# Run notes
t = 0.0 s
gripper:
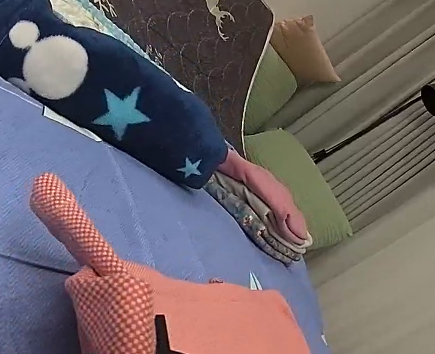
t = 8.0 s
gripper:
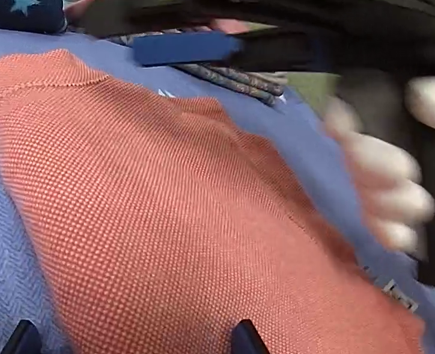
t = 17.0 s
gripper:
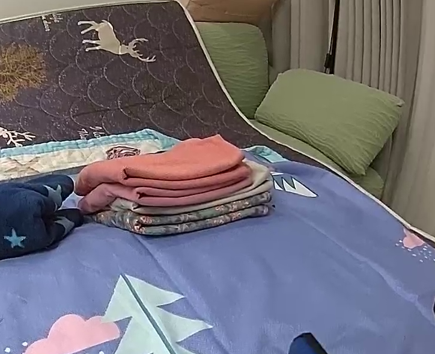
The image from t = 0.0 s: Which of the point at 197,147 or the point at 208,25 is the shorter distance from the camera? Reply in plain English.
The nearer one is the point at 197,147.
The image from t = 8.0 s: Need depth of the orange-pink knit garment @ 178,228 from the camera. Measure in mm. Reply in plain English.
That's 136 millimeters.
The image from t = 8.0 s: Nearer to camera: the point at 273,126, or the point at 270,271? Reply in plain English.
The point at 270,271 is nearer.
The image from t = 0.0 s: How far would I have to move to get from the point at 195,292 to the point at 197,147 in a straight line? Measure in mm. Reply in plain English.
Close to 165 millimeters.
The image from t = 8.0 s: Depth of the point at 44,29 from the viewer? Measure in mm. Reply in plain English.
Approximately 289 millimeters.
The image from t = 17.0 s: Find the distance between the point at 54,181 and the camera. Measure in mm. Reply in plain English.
I'd say 523 millimeters.
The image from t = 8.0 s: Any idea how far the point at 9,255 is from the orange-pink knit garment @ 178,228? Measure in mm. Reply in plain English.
approx 62 millimeters
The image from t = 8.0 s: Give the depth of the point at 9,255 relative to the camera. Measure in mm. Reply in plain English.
About 112 millimeters from the camera.
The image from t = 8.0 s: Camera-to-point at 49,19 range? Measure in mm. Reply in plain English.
That's 283 millimeters.
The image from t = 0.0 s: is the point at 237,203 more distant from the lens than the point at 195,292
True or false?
true
